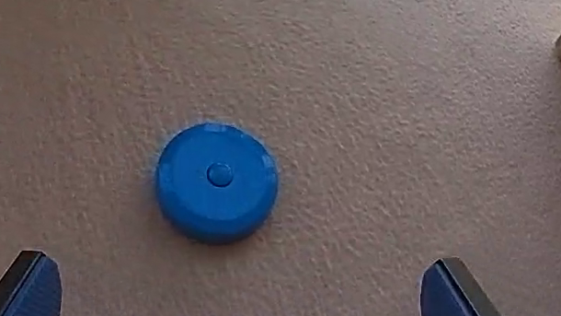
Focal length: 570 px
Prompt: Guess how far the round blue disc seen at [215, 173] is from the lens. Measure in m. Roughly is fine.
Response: Approximately 0.23 m.

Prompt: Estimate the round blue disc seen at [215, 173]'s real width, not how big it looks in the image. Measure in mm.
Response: Looks like 49 mm.

